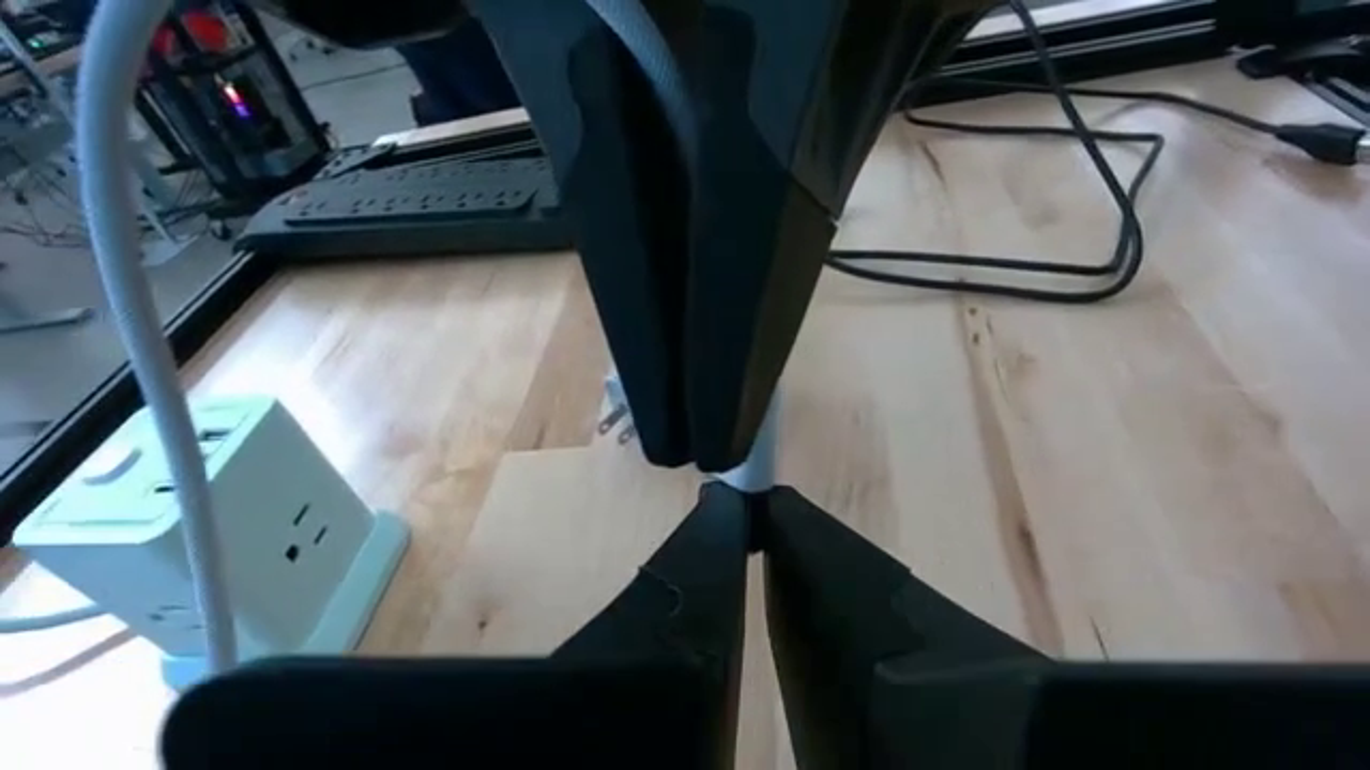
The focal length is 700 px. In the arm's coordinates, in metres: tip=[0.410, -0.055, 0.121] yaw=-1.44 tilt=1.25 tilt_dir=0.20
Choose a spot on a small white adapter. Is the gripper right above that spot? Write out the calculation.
Small white adapter: at (311, 548)
Spot straight below the gripper: (753, 512)
Error right in the picture ≈ -0.179 m
Error up in the picture ≈ 0.094 m, ignoring height (the point only appears below the landing spot because of the viewpoint)
Picture right, in the arm's axes = (cos(yaw), sin(yaw)) = (cos(-1.44), sin(-1.44)) = (0.130, -0.991)
Picture up, in the arm's axes = (-sin(yaw), cos(yaw)) = (0.991, 0.130)
Move = error right · picture right + error up · picture up = -0.179 · (0.130, -0.991) + 0.094 · (0.991, 0.130) = (0.070, 0.190) m
Goal = tip + move = (0.410, -0.055) + (0.070, 0.190) = (0.480, 0.135) m
Distance to move = √(0.070² + 0.190²) = 0.202 m
Lined up (within 0.02 m)? 0.202 ≥ 0.02, so no
